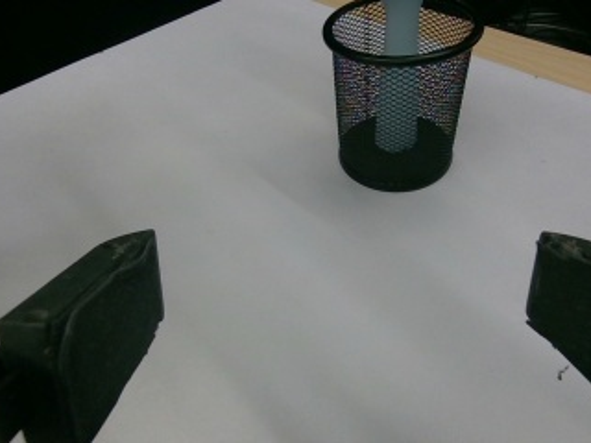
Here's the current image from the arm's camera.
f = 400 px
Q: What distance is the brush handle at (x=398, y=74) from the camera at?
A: about 8.2 in
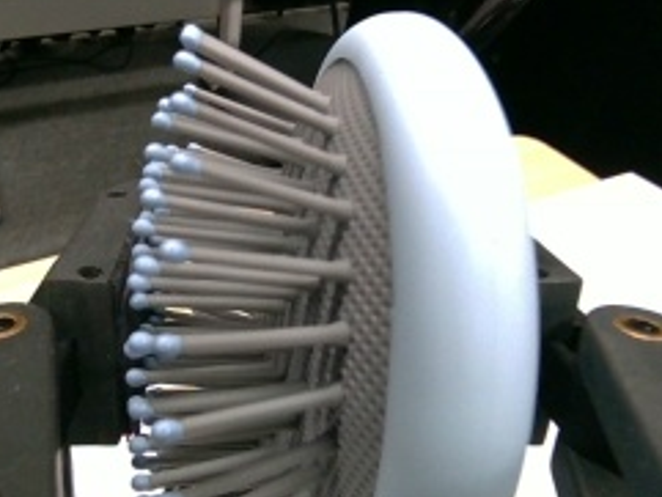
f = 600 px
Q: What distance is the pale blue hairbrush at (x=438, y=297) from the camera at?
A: about 2.6 in
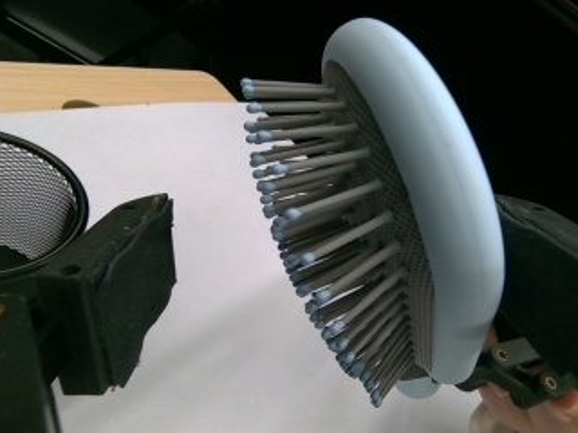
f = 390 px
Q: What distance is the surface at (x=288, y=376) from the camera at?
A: about 12.4 in
